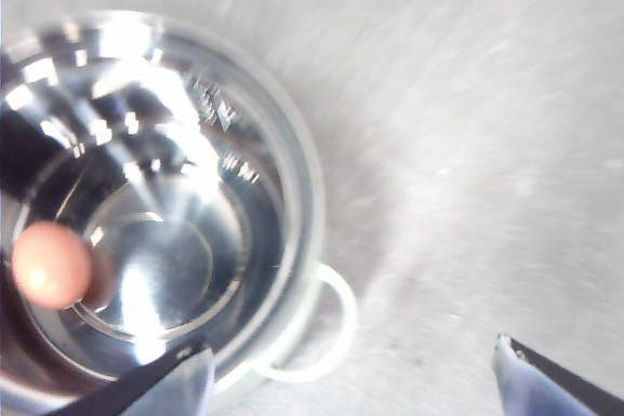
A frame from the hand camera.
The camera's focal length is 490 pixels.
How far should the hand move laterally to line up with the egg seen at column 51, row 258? Left by 7.7 inches.
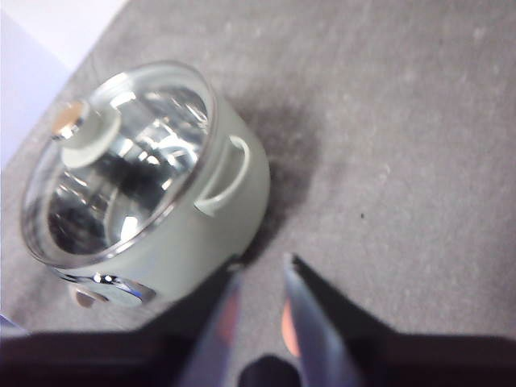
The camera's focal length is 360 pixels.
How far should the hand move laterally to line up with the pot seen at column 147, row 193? Left by 5.9 inches.
